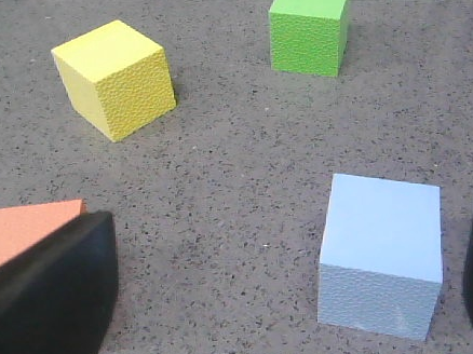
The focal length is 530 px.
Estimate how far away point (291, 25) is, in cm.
44.6
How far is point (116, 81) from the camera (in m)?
0.389
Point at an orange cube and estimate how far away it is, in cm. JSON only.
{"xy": [9, 236], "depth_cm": 27.5}
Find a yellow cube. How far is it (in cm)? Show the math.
Pixel: (116, 78)
Edges: (96, 29), (141, 127)
Span in pixels = sqrt((141 - 96)**2 + (127 - 29)**2) = 108 px
Real span ~ 8.6 cm
Depth = focal length * real span / span in pixels = 530 * 8.6 / 108 = 42.2 cm
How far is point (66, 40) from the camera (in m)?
0.528
